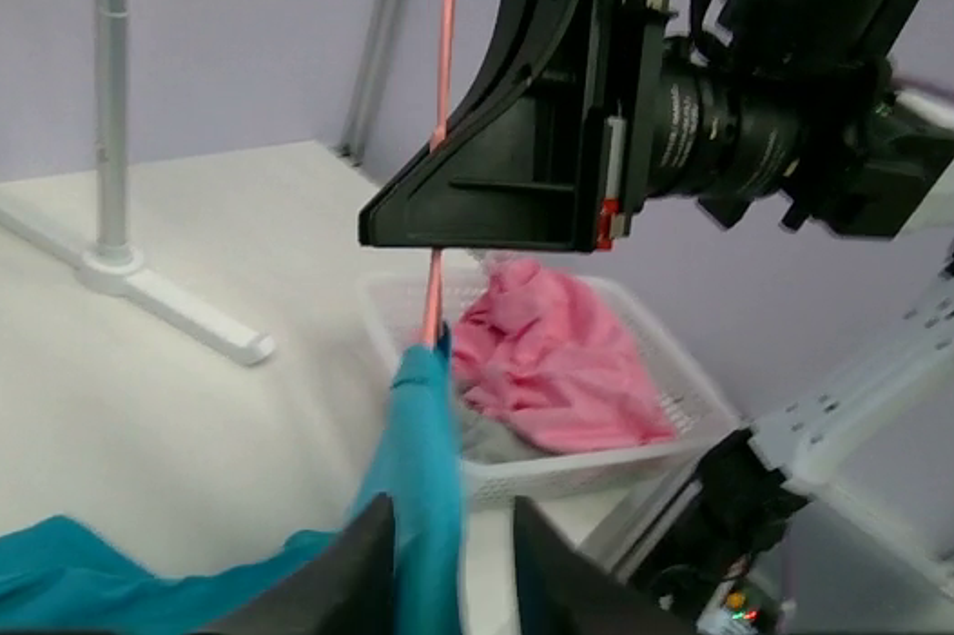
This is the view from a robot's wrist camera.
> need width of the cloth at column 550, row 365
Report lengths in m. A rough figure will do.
0.22 m
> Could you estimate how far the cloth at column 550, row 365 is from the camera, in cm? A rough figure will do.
64 cm
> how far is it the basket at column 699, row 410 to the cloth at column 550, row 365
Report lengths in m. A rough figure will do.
0.19 m
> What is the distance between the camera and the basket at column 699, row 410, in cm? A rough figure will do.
73 cm
